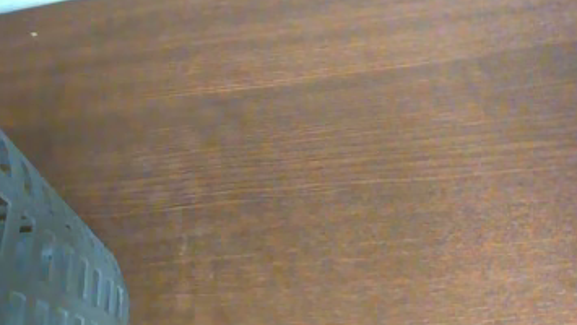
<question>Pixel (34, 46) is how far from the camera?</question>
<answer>I'd estimate 0.538 m.</answer>
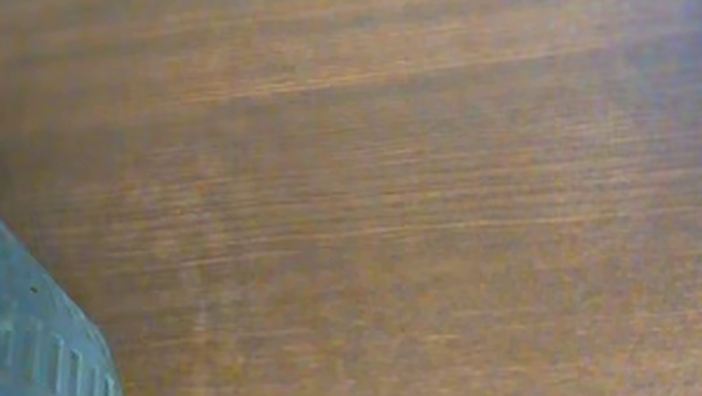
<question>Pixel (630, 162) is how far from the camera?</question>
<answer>I'd estimate 0.429 m.</answer>
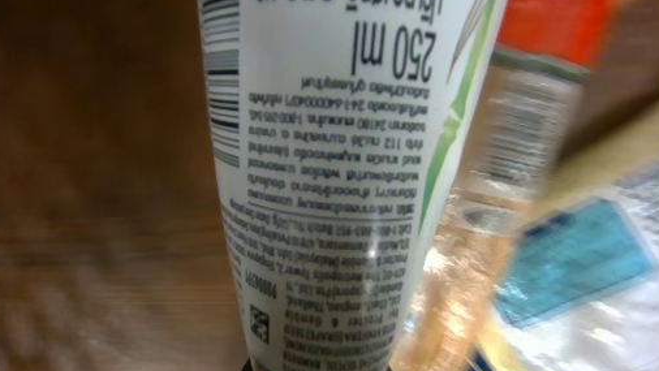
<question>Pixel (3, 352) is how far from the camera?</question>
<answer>I'd estimate 0.219 m.</answer>
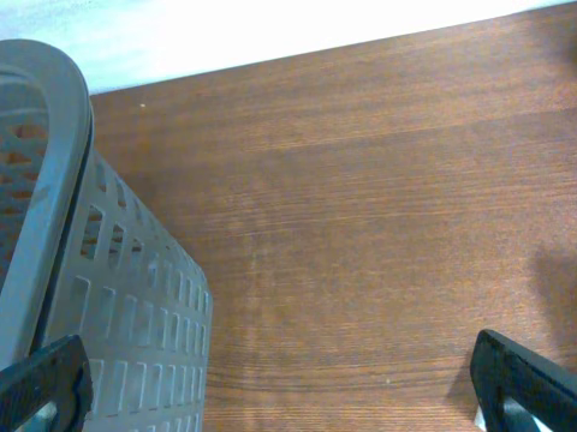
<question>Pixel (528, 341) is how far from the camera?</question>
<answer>I'd estimate 0.344 m.</answer>
